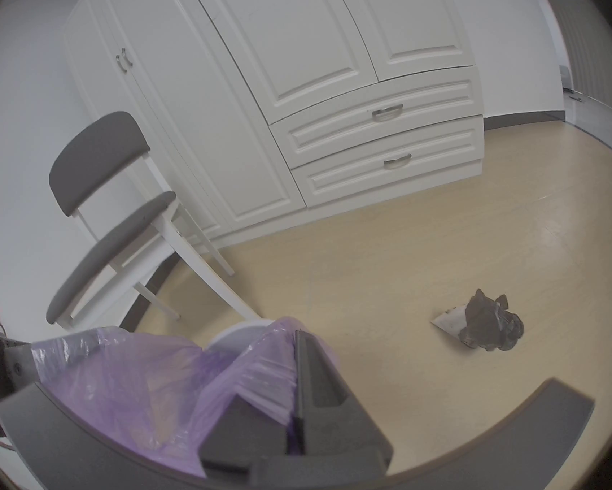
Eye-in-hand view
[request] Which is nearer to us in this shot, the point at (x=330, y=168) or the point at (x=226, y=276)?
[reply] That's the point at (x=330, y=168).
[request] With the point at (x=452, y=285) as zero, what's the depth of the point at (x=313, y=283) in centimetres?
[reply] Around 19.0 centimeters deeper.
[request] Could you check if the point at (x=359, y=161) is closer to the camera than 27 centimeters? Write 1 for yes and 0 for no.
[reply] 0
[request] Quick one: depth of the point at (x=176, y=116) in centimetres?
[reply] The camera is 53.0 centimeters from the point at (x=176, y=116).
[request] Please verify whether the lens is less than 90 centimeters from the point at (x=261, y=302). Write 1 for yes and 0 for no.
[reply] 1
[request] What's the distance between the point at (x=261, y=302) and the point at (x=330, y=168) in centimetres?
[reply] Somewhere around 53.8 centimeters.
